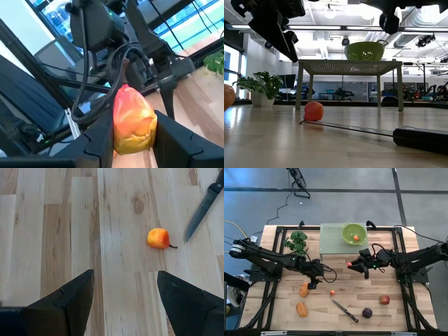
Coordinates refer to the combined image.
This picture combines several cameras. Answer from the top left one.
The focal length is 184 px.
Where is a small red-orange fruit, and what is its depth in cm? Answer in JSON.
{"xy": [132, 121], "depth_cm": 9.0}
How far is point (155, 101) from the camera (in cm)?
59.6
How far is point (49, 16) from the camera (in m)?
3.491
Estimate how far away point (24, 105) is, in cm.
266.1
